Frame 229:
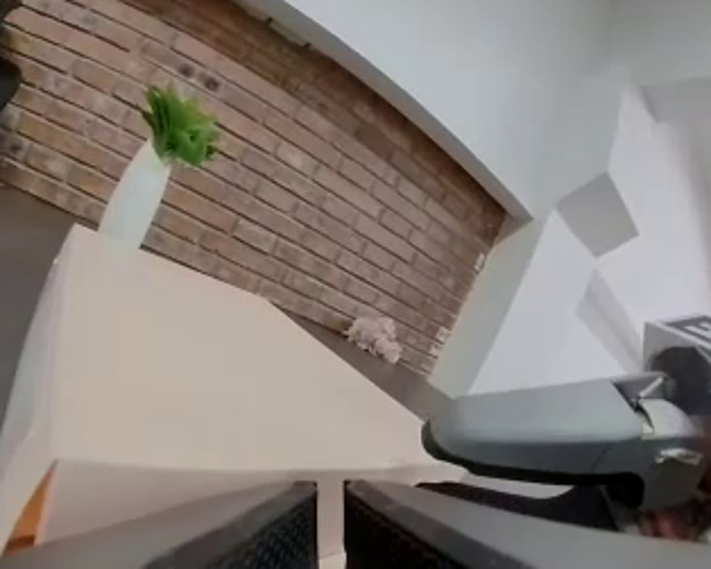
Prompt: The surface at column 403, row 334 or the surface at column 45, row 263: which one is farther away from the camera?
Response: surface at column 403, row 334

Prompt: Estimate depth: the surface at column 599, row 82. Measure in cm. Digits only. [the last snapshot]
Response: 112.0

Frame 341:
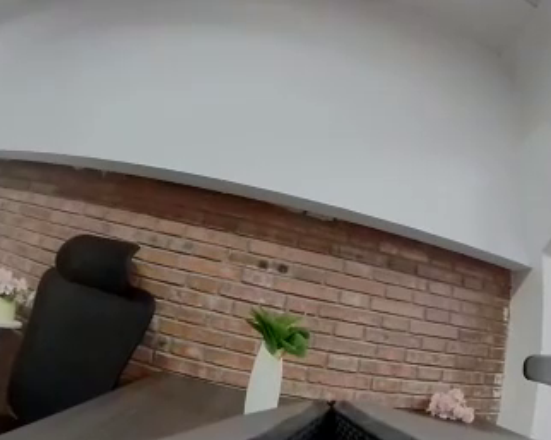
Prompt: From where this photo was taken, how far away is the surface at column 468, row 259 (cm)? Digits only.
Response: 95.7

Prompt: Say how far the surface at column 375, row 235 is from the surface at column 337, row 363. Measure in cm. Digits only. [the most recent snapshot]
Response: 53.0

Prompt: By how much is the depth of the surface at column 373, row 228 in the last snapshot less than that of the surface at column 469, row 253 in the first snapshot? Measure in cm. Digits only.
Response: 24.6

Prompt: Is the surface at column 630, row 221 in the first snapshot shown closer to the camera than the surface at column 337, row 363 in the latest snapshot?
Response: no

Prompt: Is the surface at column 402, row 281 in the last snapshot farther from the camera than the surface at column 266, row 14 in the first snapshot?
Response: yes

